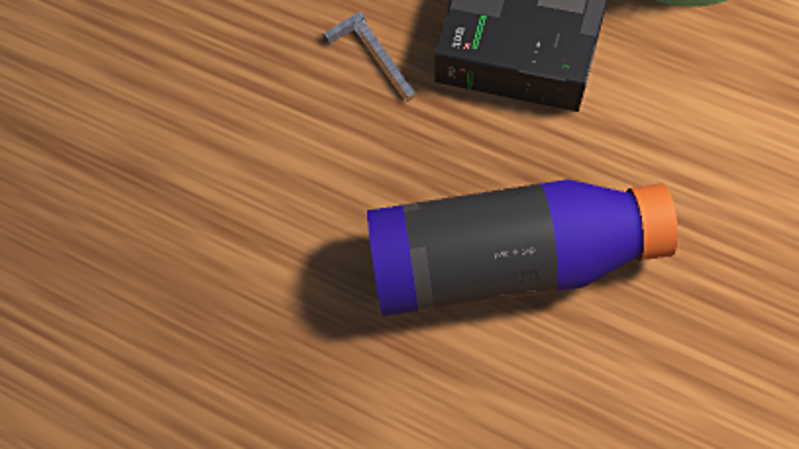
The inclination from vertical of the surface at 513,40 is 90°.
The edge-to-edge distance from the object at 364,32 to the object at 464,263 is 6.1 cm.
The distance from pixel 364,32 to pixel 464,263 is 13.7 cm.
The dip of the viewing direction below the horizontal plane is 70°.
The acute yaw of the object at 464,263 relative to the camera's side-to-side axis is 8°.
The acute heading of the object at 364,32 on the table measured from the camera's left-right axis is 58°.
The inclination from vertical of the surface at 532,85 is 1°.
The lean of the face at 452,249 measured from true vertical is 74°.
